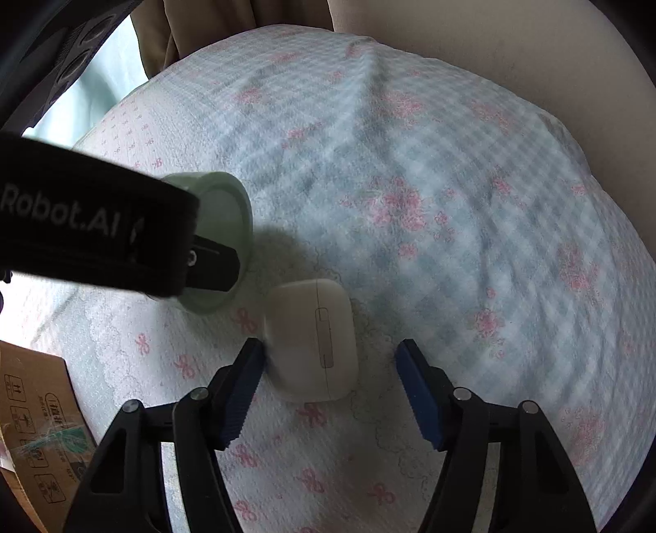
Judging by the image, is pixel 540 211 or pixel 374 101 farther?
pixel 374 101

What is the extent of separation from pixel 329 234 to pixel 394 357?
0.074 meters

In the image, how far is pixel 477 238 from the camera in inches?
5.01

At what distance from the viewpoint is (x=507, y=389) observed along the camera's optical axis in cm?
9.7

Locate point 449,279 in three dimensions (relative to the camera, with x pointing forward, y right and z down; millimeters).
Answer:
(124, 64, -1)

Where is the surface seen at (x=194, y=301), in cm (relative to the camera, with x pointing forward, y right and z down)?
(9.9, -5.9, 0.9)

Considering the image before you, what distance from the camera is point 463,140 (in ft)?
0.495

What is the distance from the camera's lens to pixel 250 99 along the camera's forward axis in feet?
0.634

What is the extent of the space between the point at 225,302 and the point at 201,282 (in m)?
0.045

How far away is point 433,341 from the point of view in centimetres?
11.6

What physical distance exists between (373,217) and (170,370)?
15.1 cm

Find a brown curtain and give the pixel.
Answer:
(163, 36)

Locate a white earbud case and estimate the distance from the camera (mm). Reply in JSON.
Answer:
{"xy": [310, 341], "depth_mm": 107}

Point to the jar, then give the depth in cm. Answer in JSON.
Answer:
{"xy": [223, 214], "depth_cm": 10.5}

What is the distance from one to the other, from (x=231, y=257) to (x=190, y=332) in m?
0.064

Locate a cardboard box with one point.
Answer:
(32, 414)

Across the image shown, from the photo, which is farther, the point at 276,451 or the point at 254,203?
the point at 254,203

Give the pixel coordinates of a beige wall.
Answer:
[492,45]

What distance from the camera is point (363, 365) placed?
0.117 meters

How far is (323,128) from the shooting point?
0.164m

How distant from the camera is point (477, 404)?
2.56 inches
